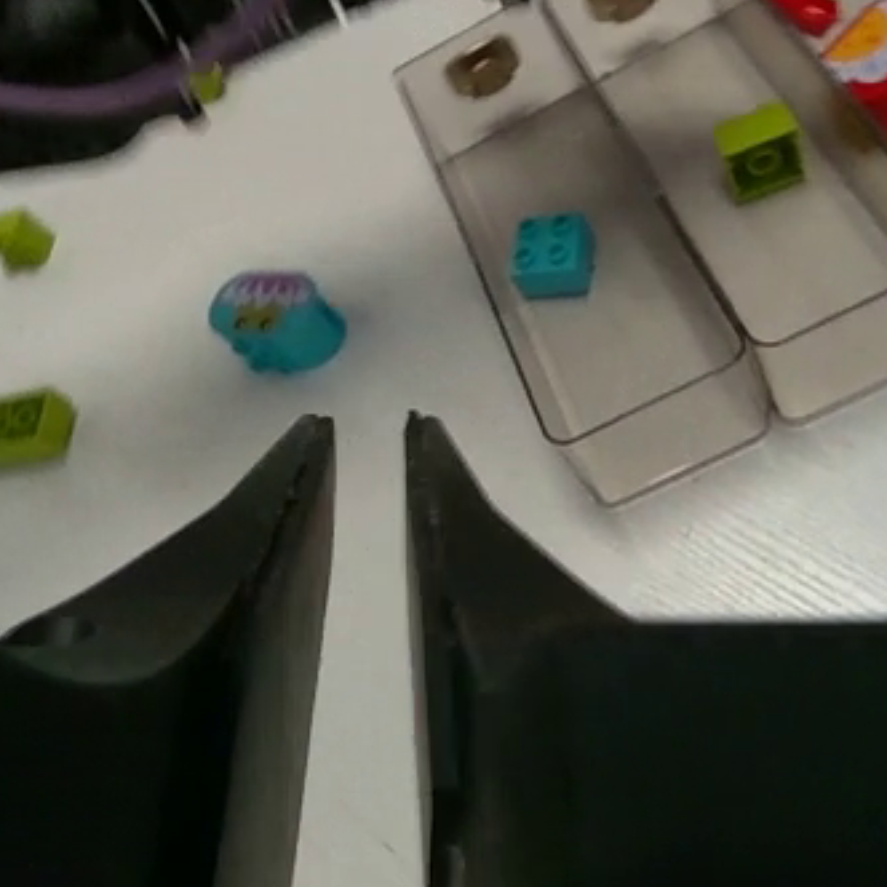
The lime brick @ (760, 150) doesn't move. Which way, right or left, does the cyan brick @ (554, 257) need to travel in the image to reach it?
right
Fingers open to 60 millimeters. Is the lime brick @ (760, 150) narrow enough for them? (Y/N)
Y
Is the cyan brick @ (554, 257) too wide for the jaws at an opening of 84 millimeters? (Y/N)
N
